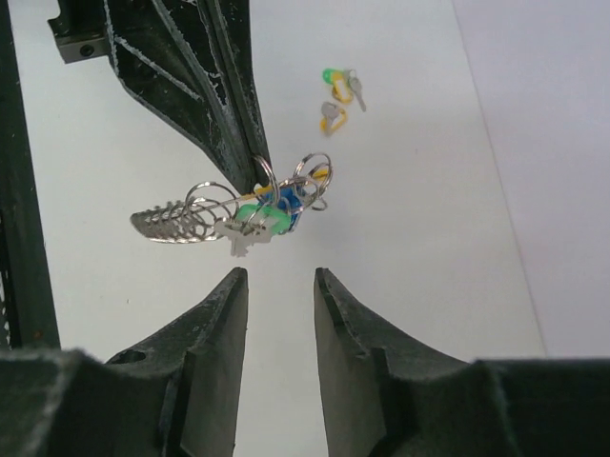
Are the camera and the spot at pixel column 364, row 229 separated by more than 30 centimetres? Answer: Yep
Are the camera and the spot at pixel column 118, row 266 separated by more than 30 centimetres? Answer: Yep
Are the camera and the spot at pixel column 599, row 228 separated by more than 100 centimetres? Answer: Nope
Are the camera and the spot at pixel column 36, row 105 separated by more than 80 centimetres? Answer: Nope
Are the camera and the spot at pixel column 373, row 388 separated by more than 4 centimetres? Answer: Yep
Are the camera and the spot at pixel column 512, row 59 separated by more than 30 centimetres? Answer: Yep
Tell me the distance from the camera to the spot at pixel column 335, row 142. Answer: 58.7 centimetres
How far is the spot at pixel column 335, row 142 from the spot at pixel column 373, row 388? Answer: 55.1 centimetres
